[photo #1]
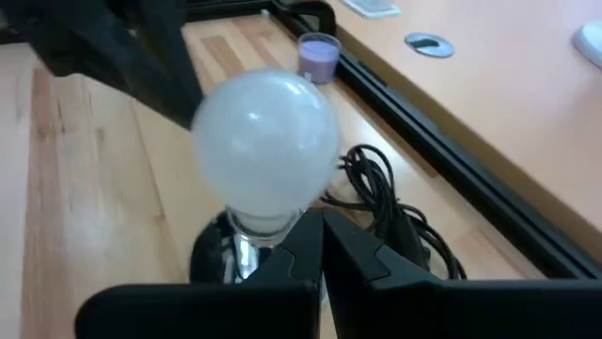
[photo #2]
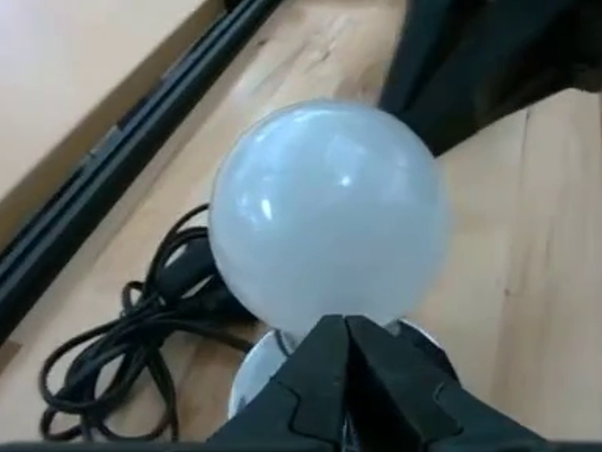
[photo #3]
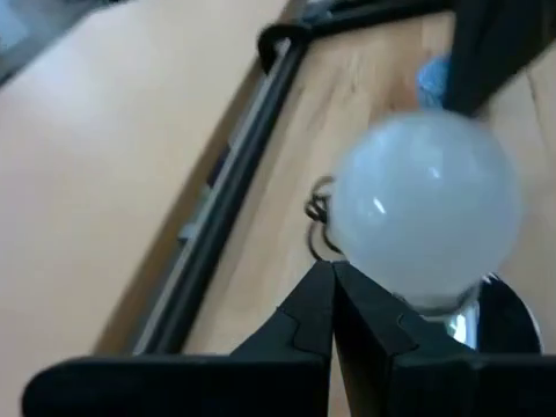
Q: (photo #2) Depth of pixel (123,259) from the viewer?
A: 0.29m
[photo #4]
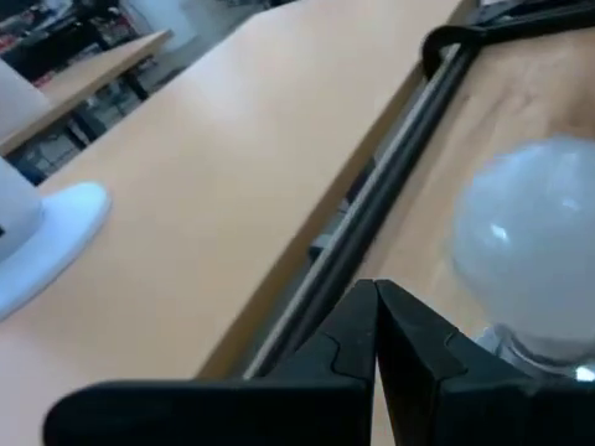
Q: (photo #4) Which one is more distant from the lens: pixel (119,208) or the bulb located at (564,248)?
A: pixel (119,208)
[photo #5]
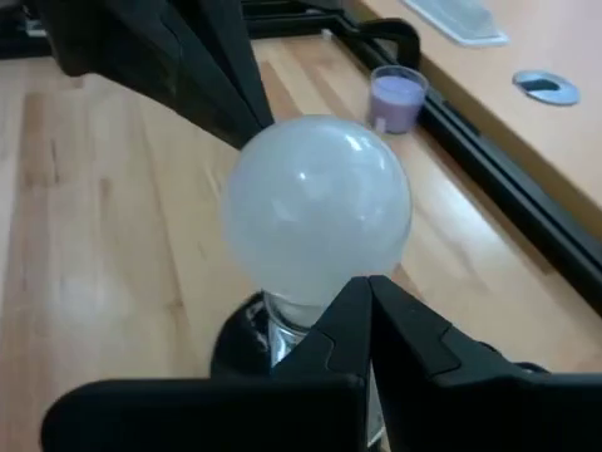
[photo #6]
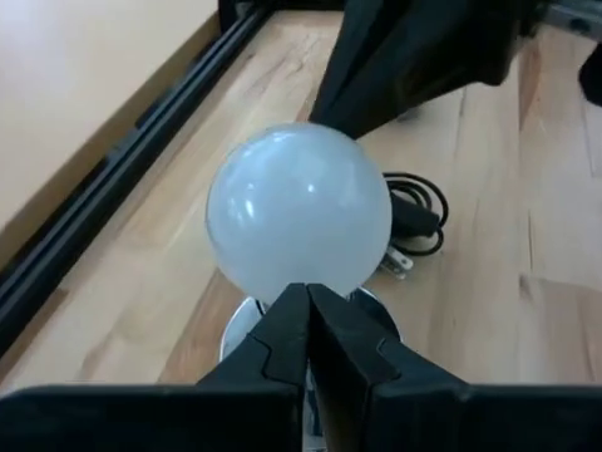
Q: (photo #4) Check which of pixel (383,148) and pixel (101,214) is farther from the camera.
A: pixel (101,214)
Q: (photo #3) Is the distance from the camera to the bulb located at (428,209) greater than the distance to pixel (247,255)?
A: nope
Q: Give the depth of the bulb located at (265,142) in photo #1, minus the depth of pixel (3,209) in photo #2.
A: -0.22m
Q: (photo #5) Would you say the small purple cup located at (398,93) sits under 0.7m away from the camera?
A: yep
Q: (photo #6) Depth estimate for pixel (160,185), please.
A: 0.33m
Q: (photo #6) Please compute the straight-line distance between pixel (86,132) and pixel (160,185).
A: 0.11m
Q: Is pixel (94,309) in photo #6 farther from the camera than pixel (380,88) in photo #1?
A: nope
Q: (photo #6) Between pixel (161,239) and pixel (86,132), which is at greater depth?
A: pixel (86,132)
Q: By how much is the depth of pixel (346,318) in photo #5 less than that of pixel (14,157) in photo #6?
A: 0.28m
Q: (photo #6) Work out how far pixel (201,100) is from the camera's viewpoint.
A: 0.40m
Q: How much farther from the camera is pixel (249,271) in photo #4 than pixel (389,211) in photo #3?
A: 0.24m
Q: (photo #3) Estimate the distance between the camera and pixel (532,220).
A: 0.23m
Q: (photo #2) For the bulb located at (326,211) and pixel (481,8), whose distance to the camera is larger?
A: pixel (481,8)
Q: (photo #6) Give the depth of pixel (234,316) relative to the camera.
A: 0.24m
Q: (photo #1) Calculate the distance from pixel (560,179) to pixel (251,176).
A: 0.32m
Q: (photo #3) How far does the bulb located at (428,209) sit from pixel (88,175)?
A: 0.46m
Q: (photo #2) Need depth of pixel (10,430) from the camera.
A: 0.23m
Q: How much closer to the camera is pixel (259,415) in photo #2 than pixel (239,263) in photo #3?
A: 0.24m
